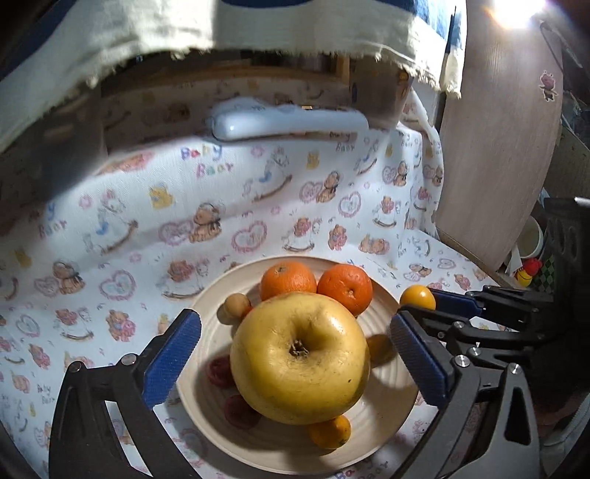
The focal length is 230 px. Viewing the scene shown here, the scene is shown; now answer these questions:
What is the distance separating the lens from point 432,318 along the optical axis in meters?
0.122

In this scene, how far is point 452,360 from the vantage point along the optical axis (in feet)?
0.199

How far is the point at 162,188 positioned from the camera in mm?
131

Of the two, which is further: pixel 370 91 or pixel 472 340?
pixel 370 91

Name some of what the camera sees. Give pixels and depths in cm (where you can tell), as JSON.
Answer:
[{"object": "wooden panel", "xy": [498, 147]}, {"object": "small brown fruit", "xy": [235, 305], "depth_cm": 18.3}, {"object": "cream plate", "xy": [387, 401], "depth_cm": 13.3}, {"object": "large yellow pomelo", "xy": [299, 357], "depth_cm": 10.7}]

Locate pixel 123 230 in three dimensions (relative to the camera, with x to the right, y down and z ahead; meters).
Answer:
(-0.120, -0.011, 0.127)

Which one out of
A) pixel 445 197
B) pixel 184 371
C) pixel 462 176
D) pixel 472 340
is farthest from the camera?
pixel 445 197

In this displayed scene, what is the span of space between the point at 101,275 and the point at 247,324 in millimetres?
130

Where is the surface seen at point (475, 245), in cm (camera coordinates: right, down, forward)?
(31.3, -0.1, 29.9)

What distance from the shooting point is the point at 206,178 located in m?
0.147

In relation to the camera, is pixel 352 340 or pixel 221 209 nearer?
pixel 352 340

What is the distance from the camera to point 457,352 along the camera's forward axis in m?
0.089

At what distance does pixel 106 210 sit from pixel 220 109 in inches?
6.26

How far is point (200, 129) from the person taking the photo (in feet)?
0.542

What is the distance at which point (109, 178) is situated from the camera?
10.6 cm

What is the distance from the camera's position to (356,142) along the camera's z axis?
21.4 centimetres

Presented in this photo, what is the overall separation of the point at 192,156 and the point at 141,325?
0.520ft

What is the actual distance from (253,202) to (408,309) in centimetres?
14.7
